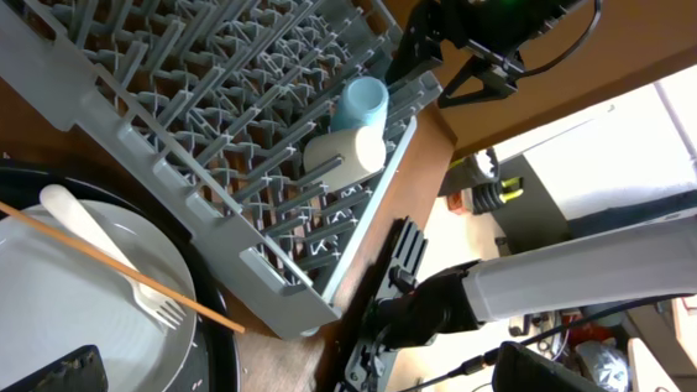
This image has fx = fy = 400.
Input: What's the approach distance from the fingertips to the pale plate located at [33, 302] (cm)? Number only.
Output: 18.4
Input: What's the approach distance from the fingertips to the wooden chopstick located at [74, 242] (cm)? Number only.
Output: 21.0
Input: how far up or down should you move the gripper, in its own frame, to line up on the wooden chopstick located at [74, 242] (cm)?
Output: 8.4 down
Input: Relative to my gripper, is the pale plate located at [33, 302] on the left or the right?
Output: left
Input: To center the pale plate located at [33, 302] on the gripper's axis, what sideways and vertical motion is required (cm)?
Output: 21.2 left; 12.3 down
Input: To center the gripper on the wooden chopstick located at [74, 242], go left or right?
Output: left
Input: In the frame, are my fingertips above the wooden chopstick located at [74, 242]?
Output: no
